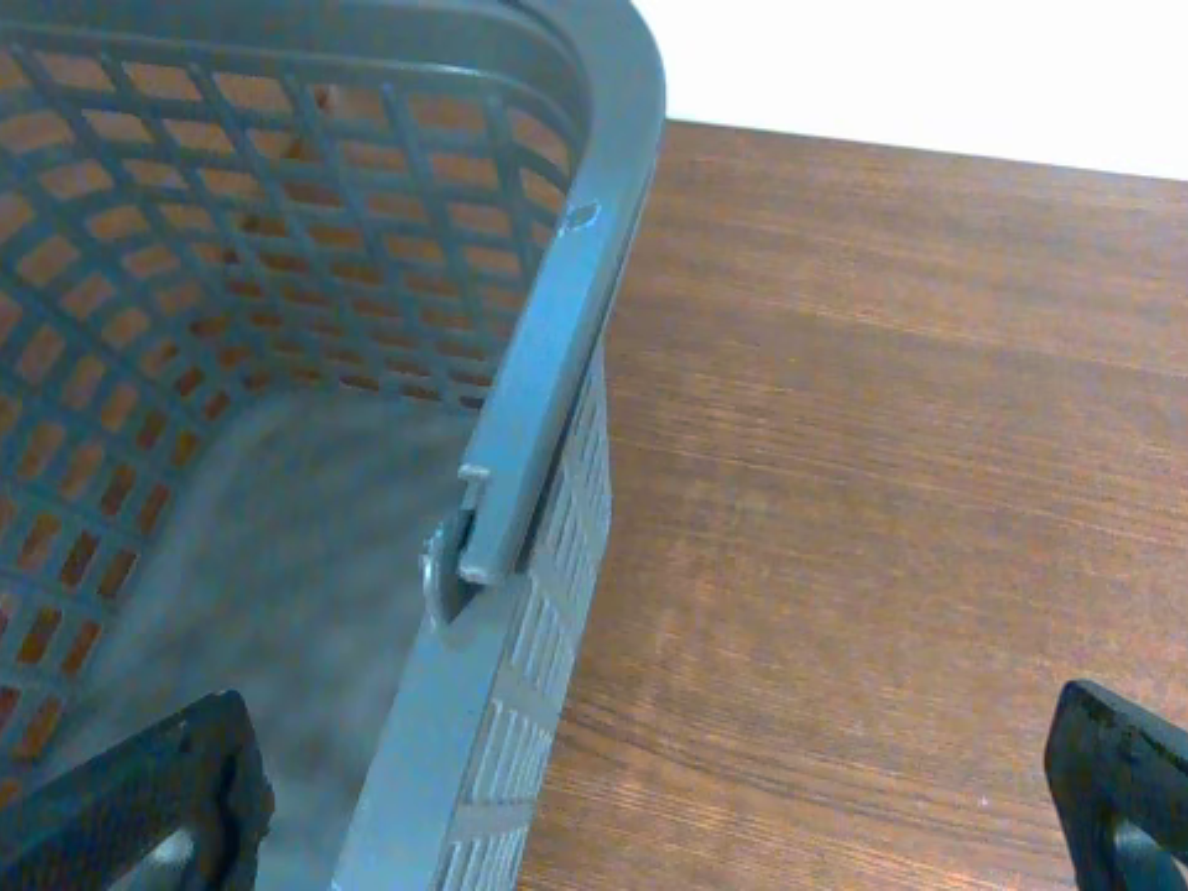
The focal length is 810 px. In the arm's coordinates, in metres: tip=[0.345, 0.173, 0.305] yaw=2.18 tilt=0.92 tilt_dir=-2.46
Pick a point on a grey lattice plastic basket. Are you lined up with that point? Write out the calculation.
Grey lattice plastic basket: pixel (223, 201)
Spot straight below the gripper: (718, 820)
Gap right in the image ≈ -0.198 m
Gap up in the image ≈ 0.231 m
Image right, in the arm's axes = (cos(yaw), sin(yaw)) = (cos(2.18), sin(2.18)) = (-0.572, 0.820)
Image up, in the arm's axes = (-sin(yaw), cos(yaw)) = (-0.820, -0.572)
Move = gap right * image right + gap up * image up = -0.198 * (-0.572, 0.820) + 0.231 * (-0.820, -0.572) = (-0.076, -0.294) m
Goal = tip + move = (0.345, 0.173) + (-0.076, -0.294) = (0.269, -0.121) m
Distance to move = sqrt((-0.076)^2 + (-0.294)^2) = 0.304 m
Lined up (within 0.02 m)? 0.304 >= 0.02, so no
